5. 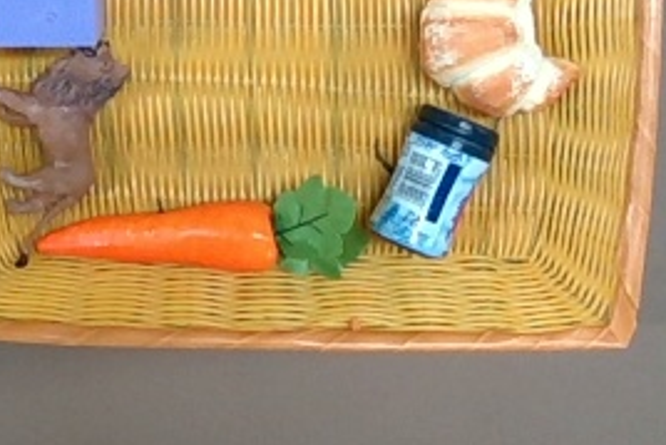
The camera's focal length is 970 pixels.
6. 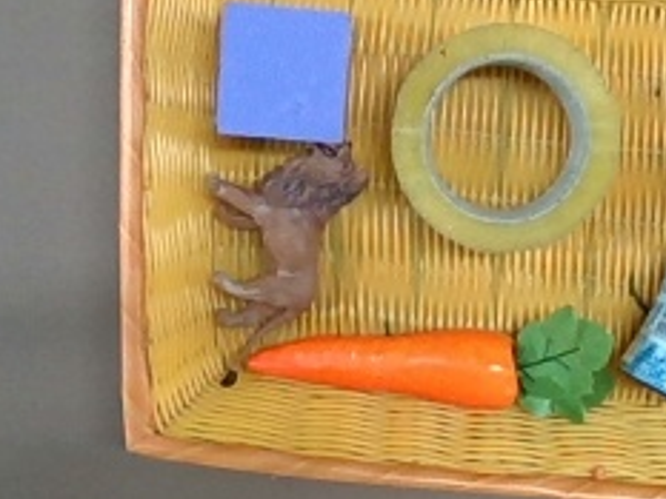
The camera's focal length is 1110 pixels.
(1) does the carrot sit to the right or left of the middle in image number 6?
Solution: Right
